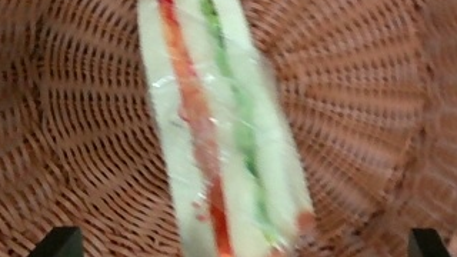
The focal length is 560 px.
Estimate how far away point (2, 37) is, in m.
0.286
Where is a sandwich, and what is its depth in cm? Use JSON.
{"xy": [234, 167], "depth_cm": 21.3}
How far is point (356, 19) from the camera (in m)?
0.295
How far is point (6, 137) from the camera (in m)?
0.293
